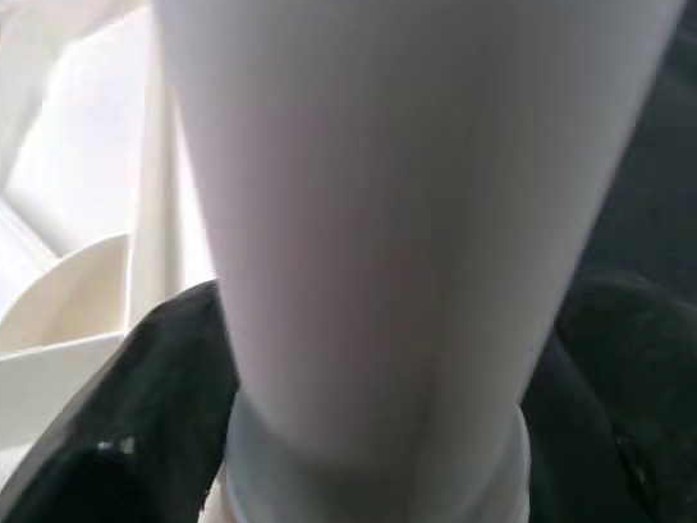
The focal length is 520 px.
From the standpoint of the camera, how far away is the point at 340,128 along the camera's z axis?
5.6 centimetres

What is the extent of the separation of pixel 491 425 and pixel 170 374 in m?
0.042

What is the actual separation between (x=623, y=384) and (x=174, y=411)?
2.36 inches

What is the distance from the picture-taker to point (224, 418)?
68 mm

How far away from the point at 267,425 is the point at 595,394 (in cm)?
4.6

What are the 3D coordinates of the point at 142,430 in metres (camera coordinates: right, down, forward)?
(-0.025, 0.020, 0.063)

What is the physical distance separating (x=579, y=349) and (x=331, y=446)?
0.040 metres

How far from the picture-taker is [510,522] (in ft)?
0.222

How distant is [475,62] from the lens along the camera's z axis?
0.063 metres

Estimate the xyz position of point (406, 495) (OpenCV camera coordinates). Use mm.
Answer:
(7, 28, 61)

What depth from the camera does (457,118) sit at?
0.062m

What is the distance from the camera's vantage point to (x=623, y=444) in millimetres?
67

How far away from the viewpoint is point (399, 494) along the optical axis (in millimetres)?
61

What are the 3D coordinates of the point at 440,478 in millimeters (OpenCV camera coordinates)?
(11, 26, 62)

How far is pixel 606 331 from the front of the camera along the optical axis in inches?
2.90

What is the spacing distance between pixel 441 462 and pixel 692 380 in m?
0.033

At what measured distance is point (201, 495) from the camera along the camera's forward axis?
0.067 metres

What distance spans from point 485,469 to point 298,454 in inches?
0.95
